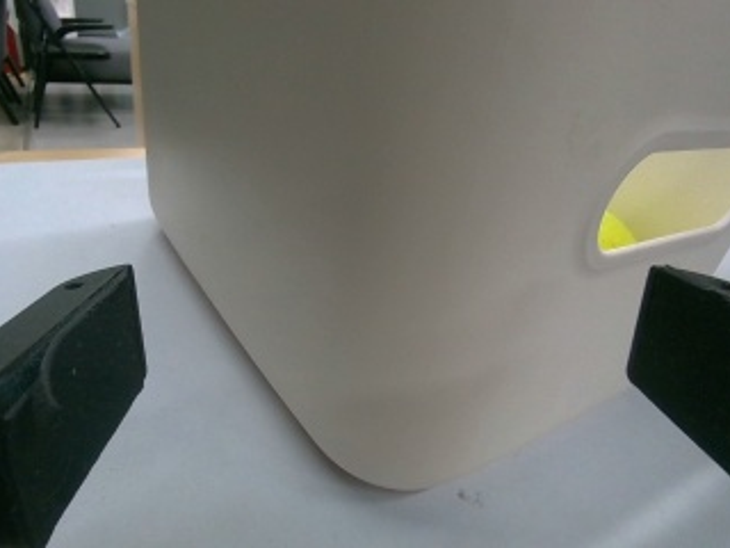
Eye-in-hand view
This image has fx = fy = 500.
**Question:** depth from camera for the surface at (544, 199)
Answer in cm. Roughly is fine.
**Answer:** ~12 cm

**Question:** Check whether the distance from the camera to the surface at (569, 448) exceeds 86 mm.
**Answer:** yes

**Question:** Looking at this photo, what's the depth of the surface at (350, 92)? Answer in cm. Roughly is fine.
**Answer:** ~11 cm

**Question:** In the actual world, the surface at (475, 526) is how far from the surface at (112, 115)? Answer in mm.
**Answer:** ~2821 mm

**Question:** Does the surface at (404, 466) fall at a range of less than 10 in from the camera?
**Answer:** yes

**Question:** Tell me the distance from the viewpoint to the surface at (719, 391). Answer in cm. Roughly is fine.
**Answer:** ~9 cm

